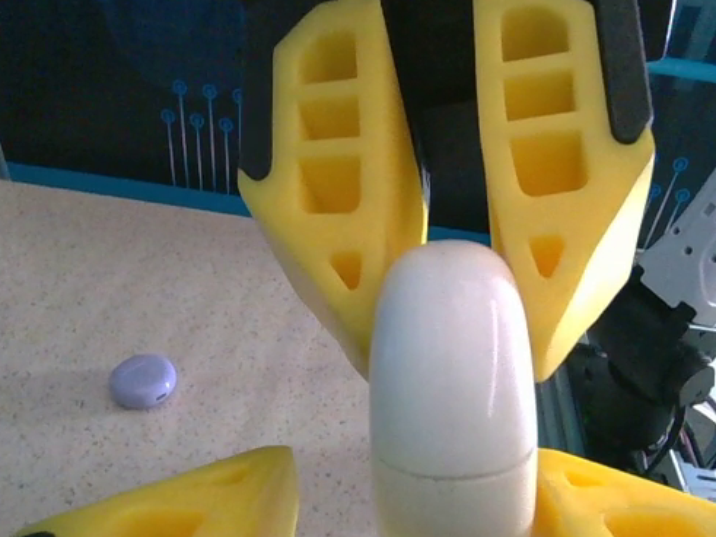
Compared to the small lilac puck, does the case at [454, 431] lie to the left or the right in this wrist-camera image? right
is the small lilac puck less than 7 centimeters across yes
Seen from the camera, does the case at [454, 431] have to move closer or farther to get over to the small lilac puck? farther
